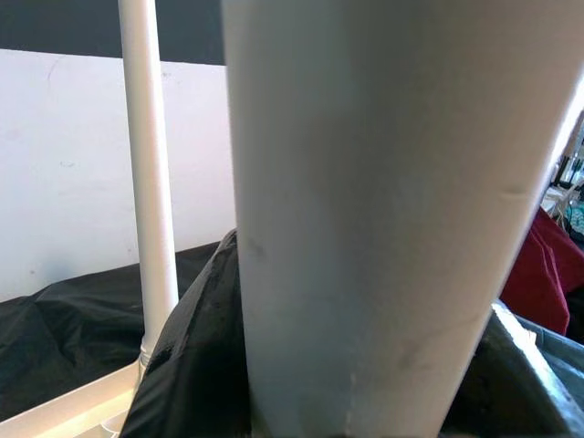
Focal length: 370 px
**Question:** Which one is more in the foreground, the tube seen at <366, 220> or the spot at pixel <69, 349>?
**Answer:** The tube seen at <366, 220>

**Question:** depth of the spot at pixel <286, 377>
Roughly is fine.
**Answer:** ~6 cm

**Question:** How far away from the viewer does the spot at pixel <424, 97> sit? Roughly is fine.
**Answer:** ~4 cm

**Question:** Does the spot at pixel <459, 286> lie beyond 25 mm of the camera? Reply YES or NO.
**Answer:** YES

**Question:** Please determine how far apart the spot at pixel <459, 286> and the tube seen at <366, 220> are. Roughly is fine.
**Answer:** ~2 cm

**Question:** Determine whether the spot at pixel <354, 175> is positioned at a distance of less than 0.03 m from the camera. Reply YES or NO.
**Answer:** NO

